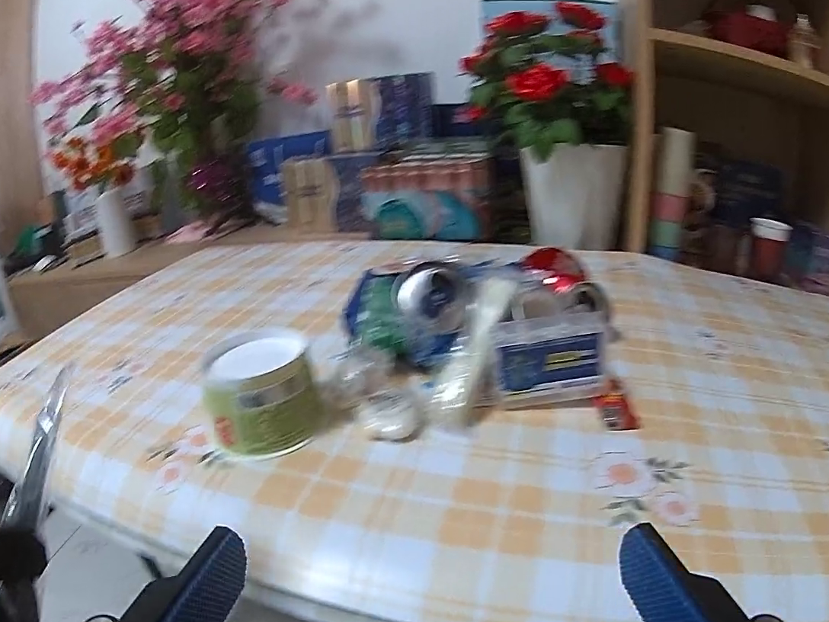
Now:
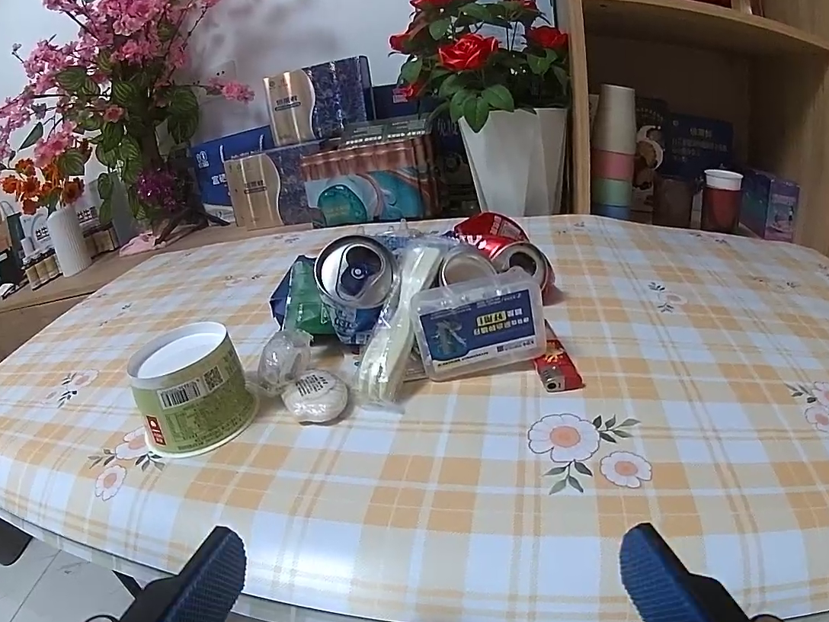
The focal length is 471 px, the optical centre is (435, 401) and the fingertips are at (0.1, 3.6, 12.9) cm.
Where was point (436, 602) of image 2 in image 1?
[503, 619]
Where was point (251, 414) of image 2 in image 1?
[320, 423]
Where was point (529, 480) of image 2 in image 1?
[590, 512]
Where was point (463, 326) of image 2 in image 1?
[536, 361]
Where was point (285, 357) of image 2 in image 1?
[360, 373]
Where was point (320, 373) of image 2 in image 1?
[392, 392]
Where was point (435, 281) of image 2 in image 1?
[509, 314]
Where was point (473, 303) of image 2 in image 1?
[548, 341]
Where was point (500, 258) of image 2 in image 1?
[566, 295]
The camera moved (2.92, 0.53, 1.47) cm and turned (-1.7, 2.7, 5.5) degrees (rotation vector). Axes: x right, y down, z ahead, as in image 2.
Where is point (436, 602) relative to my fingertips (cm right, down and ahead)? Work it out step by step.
Same point in image 1: (503, 619)
Lens distortion: too large to triangulate
Depth by eye ≈ 18.1 cm
Right of the camera ≈ 0.1 cm
Down from the camera ≈ 8.3 cm
From the fingertips = (right, down, depth) − fingertips = (0.1, 8.3, 18.1) − (0.1, 3.6, 12.9) = (0.0, 4.7, 5.2) cm
Between the fingers? no
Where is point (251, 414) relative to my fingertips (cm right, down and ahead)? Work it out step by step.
Same point in image 1: (320, 423)
Lens distortion: too large to triangulate
Depth by eye ≈ 28.0 cm
Right of the camera ≈ -11.6 cm
Down from the camera ≈ 0.8 cm
From the fingertips = (right, down, depth) − fingertips = (-11.6, 0.8, 28.0) − (0.1, 3.6, 12.9) = (-11.7, -2.8, 15.1) cm
Between the fingers? no
